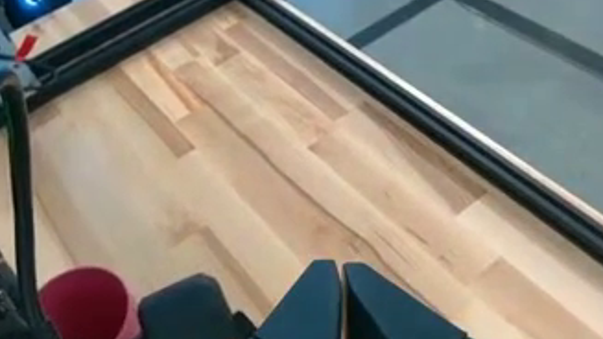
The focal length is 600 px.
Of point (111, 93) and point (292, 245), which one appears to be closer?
point (292, 245)

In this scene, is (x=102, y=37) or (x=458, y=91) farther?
(x=458, y=91)

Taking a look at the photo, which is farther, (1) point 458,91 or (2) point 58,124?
(1) point 458,91

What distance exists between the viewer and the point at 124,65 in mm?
767

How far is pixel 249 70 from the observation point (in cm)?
72.4

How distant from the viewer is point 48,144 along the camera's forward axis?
0.690 m

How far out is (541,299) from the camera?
1.588 feet

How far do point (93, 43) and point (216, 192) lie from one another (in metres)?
0.321

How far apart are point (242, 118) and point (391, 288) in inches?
23.18

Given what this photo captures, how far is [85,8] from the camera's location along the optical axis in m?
0.854

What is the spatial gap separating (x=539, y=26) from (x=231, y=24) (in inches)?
63.15

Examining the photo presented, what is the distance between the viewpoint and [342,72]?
69.8 cm

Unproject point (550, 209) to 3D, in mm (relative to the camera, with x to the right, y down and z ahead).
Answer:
(217, 35, 526)

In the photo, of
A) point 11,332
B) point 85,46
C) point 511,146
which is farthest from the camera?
point 511,146

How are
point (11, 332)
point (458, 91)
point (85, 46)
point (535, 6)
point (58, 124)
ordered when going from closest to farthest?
point (11, 332), point (58, 124), point (85, 46), point (458, 91), point (535, 6)

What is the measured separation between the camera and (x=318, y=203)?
1.903ft

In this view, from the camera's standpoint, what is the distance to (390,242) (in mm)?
538

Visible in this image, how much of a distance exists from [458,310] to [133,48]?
525 millimetres

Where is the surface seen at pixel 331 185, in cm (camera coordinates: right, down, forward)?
(2.9, 1.6, 59.2)

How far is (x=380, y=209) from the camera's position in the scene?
0.565 metres

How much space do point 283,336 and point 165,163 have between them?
23.11 inches

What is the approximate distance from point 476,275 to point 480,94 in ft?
4.866

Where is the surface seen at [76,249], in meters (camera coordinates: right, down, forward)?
(-0.220, 0.079, 0.584)
